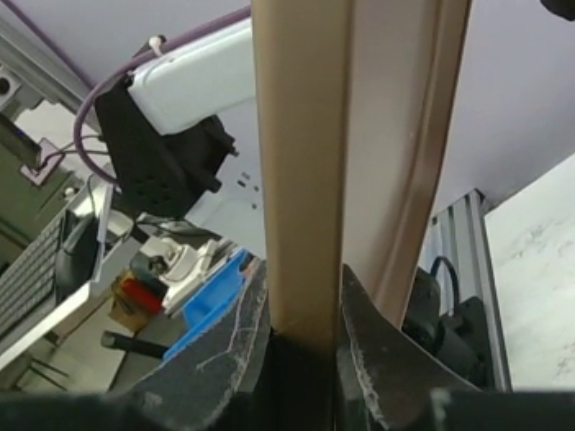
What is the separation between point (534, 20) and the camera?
745 millimetres

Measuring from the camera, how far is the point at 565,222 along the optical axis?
2.284ft

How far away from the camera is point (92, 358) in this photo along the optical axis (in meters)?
4.849

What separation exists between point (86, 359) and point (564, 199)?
4609 mm

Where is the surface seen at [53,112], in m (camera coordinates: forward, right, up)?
(0.913, -0.331, 0.147)

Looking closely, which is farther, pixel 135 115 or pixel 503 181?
pixel 503 181

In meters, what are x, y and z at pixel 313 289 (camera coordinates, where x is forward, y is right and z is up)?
(0.096, 0.004, -0.011)

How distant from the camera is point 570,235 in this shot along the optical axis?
2.224 ft

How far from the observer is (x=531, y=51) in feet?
2.526

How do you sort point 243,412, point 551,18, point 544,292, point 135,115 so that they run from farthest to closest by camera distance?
1. point 551,18
2. point 544,292
3. point 135,115
4. point 243,412

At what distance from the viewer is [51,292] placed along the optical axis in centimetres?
83.2

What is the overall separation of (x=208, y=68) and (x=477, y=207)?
51.4cm

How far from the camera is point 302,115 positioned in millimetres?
78

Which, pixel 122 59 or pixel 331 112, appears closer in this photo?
pixel 331 112

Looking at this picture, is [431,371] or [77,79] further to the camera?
[77,79]

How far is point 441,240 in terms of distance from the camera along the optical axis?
87.7 centimetres

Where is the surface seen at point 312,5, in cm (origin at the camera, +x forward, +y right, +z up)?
(7.0, 0.3, 2.3)

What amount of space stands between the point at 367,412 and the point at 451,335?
61.4 cm

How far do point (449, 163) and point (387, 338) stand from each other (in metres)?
0.818

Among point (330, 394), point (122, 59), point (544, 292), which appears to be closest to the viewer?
point (330, 394)

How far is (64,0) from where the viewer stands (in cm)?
82.4

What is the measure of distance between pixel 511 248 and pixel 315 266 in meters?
0.702

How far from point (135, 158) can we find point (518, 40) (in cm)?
50.3
